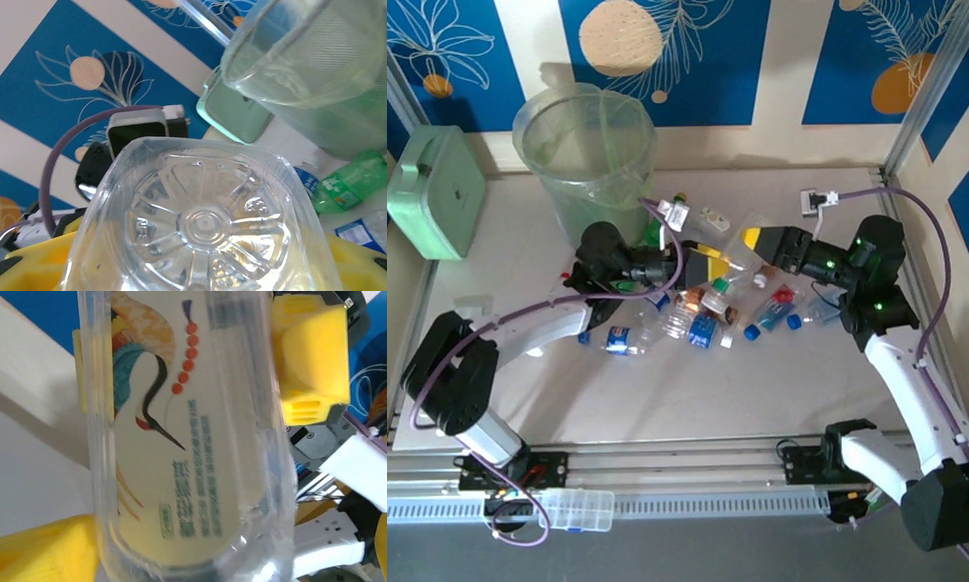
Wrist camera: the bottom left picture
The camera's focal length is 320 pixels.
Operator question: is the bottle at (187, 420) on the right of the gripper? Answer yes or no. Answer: No
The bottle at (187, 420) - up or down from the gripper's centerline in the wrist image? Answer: Up
